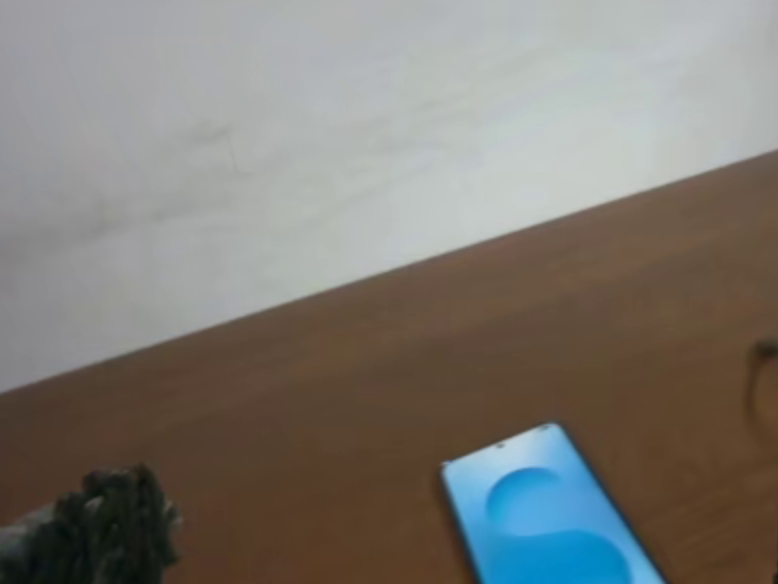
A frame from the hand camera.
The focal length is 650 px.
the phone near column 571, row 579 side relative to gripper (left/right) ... Right
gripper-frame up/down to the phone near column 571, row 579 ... 17.6 cm down
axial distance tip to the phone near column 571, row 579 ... 13.0 cm
